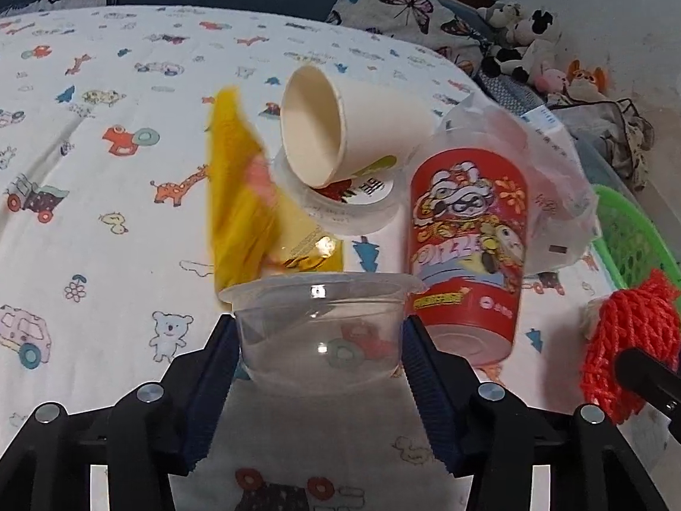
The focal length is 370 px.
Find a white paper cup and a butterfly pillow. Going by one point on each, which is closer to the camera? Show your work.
White paper cup: at (376, 133), depth ≈ 20.2 cm
Butterfly pillow: at (379, 2), depth ≈ 104.7 cm
Depths: 20.2 < 104.7
Closer to the camera: white paper cup
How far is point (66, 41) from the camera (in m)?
0.339
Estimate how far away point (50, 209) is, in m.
0.183
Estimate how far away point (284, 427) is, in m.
0.144
